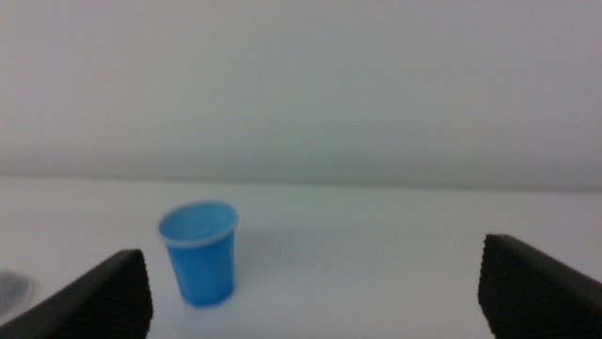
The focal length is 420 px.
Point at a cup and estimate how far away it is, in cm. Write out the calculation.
Position in the image: (198, 226)
Opposite edges: (198, 202), (198, 306)
Size in pixels = 306 - 202 = 104 px
True size ≈ 9.1 cm
Depth = focal length × true size / size in pixels = 420 × 9.1 / 104 = 36.8 cm
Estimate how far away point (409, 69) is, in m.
0.58
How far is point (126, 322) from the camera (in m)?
0.11
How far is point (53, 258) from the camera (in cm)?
45.9
